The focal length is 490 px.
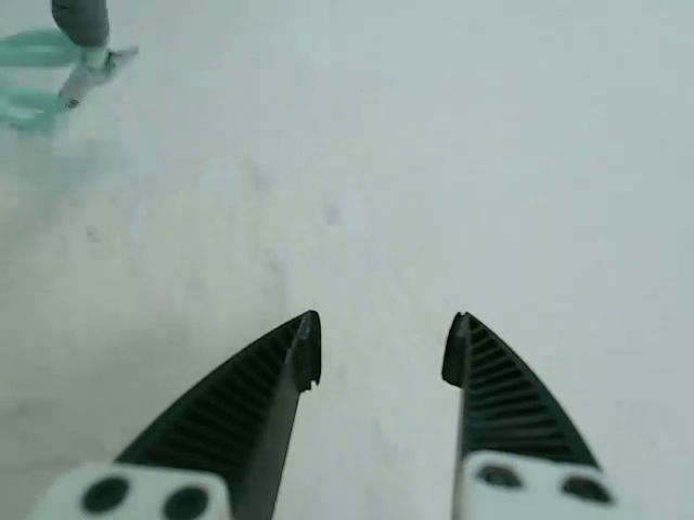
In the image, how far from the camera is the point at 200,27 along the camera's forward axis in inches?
10.21

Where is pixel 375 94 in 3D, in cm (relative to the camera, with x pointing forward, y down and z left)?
(25.8, -8.7, -1.0)

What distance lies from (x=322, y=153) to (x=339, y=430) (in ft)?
0.420

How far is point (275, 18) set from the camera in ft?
0.885

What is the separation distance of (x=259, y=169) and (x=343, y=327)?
85 millimetres

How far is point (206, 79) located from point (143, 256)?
0.326 ft

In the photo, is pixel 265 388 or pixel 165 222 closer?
pixel 265 388

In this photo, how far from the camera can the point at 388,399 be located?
0.641 feet

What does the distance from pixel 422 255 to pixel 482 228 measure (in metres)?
0.035

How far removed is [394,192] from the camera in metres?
0.235

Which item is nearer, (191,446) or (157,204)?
(191,446)

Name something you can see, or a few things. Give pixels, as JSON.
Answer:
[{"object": "cord", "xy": [38, 91]}]

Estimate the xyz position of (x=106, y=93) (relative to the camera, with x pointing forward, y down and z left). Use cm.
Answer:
(23.4, -8.0, 12.0)

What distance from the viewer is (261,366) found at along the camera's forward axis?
110 millimetres

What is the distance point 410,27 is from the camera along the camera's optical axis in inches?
11.12

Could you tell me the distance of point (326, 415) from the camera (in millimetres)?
189

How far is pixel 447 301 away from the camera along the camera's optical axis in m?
0.216
